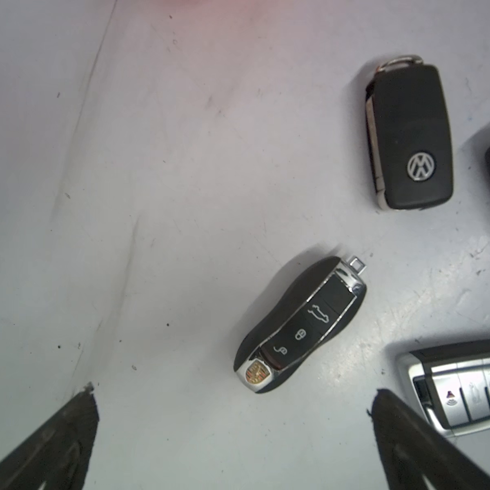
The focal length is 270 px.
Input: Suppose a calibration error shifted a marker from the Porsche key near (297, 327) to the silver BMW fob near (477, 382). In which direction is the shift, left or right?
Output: right
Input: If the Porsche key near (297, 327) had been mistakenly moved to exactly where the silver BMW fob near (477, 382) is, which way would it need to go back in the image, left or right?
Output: left
